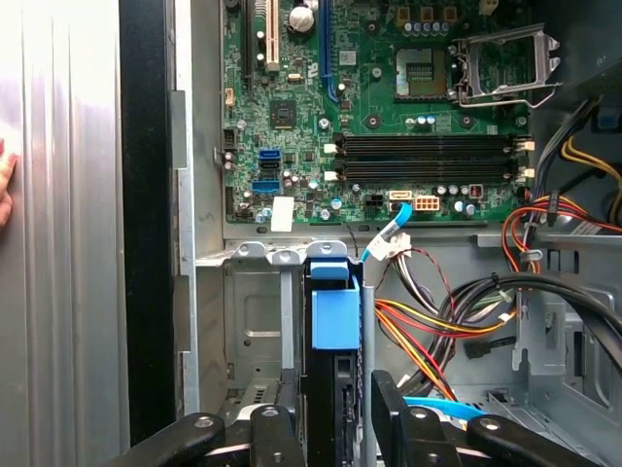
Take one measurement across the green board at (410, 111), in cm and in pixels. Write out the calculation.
Real size ~ 23.9 cm
Edge pixels: (224, 111), (526, 111)
Size in the image = 526 - 224 = 302 px
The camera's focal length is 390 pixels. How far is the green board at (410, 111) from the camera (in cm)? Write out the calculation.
Distance from the camera = focal length * real size / size in the image = 390 * 23.9 / 302 = 30.9 cm
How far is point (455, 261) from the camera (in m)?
0.320
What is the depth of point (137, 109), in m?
0.150
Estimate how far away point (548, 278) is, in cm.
24.6
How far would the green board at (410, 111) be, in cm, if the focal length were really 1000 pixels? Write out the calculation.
Distance from the camera = focal length * real size / size in the image = 1000 * 23.9 / 302 = 79.1 cm
